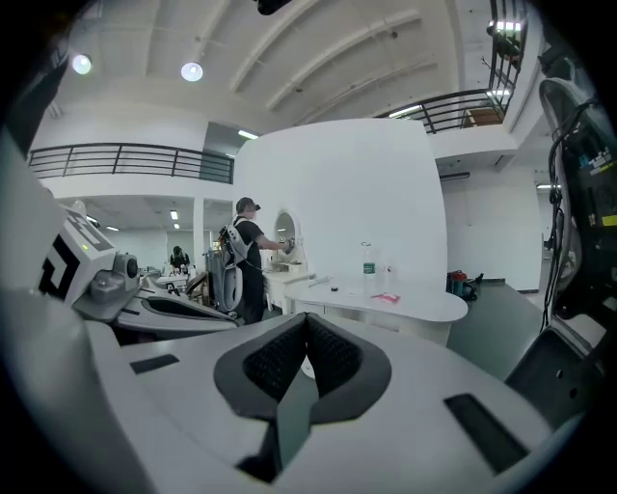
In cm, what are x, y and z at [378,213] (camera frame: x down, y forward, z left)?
(-23.3, 103.7, -53.1)

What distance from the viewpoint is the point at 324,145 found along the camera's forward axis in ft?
4.495

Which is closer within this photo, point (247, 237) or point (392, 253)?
point (392, 253)

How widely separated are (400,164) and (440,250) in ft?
2.215

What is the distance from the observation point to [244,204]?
1.548 m

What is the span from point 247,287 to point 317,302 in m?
0.947

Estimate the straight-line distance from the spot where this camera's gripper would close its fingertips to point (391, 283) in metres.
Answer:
1.048

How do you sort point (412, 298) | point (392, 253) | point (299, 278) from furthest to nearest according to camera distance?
point (299, 278) > point (392, 253) > point (412, 298)

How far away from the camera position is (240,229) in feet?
4.715

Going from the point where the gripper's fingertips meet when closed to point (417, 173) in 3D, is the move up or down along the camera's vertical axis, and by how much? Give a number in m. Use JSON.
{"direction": "up", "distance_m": 0.557}

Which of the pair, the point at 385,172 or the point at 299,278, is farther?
the point at 299,278

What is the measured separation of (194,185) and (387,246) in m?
4.228

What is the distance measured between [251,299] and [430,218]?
1740 millimetres

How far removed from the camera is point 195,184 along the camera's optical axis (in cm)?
295.1

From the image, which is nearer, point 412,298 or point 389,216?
point 412,298

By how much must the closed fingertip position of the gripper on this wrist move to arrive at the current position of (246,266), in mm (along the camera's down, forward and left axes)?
(184, 1330, 647)

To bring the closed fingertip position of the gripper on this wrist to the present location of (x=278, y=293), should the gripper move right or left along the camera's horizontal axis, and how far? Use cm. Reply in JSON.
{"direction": "left", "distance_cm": 29.9}

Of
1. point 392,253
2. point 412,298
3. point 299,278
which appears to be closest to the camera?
point 412,298

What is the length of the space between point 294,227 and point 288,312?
3.148 feet

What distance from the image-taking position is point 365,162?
1.082 m

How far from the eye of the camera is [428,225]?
2.673ft

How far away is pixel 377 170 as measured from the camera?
3.345ft

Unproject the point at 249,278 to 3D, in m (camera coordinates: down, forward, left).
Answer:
(0.359, 1.436, 0.626)

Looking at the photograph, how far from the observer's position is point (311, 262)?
5.143 ft

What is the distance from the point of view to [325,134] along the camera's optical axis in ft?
4.454

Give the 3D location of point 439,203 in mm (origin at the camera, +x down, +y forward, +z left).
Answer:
(-275, 762, -873)

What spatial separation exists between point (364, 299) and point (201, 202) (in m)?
4.032
